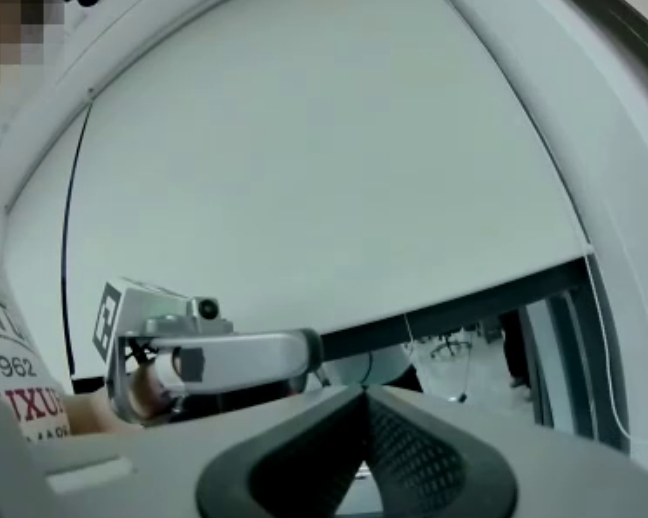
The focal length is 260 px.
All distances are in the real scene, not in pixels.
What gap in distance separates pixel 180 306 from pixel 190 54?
1091 millimetres

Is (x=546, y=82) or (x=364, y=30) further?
(x=364, y=30)

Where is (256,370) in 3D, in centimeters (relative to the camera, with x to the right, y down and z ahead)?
(-3.6, 5.8, 13.3)

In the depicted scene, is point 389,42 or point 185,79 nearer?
point 389,42

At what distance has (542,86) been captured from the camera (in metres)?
0.33

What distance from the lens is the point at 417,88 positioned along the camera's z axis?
497 millimetres

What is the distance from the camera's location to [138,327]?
0.17 meters

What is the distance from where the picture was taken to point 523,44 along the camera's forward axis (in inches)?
12.55

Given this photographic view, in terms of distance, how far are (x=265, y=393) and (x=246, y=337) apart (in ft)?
0.20

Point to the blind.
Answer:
[309,168]

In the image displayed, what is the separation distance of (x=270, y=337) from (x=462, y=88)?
0.62 metres

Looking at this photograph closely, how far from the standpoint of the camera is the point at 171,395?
0.498ft

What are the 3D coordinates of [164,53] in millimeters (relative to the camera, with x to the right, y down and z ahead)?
(-721, -872, 909)

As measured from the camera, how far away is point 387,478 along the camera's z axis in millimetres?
83

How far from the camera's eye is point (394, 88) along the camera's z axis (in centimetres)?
51.4

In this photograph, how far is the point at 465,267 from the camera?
0.42 m

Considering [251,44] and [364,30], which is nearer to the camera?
[364,30]

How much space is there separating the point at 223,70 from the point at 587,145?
96.3 cm
